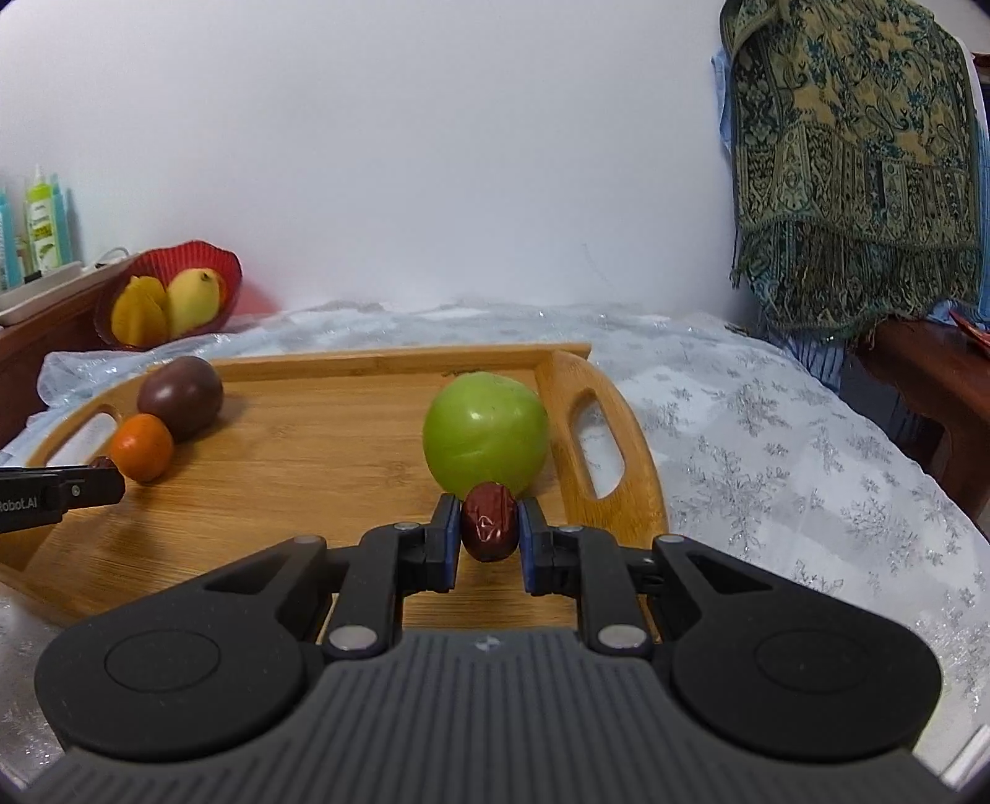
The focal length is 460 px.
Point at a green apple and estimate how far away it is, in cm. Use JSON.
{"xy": [486, 428], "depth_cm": 19.2}
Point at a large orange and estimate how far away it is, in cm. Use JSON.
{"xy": [142, 444], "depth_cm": 21.1}
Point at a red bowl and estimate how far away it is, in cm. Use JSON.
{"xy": [163, 263], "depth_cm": 54.9}
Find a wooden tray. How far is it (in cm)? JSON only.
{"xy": [314, 444], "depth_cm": 26.0}
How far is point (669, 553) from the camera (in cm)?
8.4
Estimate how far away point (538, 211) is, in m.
0.61
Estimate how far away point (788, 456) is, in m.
0.25
